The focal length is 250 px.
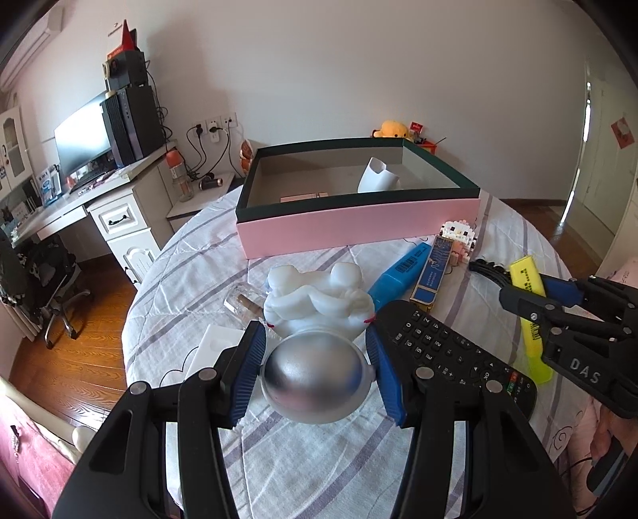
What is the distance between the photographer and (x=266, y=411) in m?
0.14

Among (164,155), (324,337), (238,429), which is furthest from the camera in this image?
(164,155)

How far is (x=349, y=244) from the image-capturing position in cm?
26.6

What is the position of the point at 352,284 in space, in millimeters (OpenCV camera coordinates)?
(16, 9, 103)

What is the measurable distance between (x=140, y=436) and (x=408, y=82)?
1606 mm

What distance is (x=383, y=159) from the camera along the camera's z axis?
0.43 meters

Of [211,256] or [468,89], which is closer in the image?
[211,256]

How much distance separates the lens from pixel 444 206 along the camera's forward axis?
9.59 inches

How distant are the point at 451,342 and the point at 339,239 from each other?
0.15m

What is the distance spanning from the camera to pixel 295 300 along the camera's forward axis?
0.10 m

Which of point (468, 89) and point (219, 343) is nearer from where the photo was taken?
point (219, 343)

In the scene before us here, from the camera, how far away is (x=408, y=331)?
0.537 ft

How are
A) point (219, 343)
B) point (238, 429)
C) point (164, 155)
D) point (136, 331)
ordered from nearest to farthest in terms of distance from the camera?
1. point (238, 429)
2. point (219, 343)
3. point (136, 331)
4. point (164, 155)

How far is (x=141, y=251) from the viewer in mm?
931

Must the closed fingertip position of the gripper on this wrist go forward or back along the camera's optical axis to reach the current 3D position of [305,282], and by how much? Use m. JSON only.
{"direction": "back", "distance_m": 0.026}

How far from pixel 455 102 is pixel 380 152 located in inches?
52.78

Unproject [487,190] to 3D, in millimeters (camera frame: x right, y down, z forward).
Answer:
(1434, -593, 1581)

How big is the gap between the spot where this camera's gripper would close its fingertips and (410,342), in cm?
7.5

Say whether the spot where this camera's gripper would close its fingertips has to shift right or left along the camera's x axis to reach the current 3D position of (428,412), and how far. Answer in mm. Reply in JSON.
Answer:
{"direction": "right", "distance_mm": 34}

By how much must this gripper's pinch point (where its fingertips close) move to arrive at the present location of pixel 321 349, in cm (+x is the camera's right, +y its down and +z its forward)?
(0.3, -0.1, -3.8)

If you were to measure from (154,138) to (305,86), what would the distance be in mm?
828

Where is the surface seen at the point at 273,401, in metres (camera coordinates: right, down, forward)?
(-0.016, 0.054, 0.085)

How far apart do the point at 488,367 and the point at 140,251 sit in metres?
1.22

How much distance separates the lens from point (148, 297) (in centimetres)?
22.6

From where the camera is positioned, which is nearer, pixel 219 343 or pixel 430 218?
pixel 219 343

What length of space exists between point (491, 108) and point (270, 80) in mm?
1496

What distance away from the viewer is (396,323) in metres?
0.17
